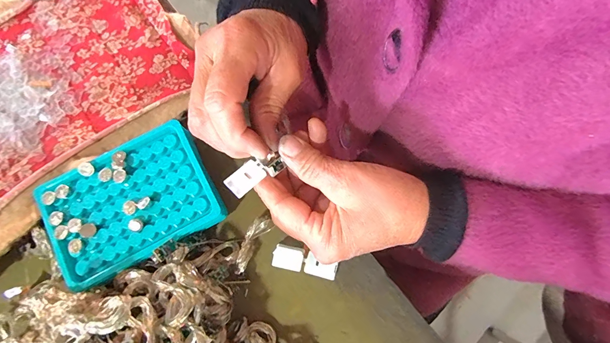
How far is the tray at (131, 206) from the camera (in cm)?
27.4
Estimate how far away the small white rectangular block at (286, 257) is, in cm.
27.7
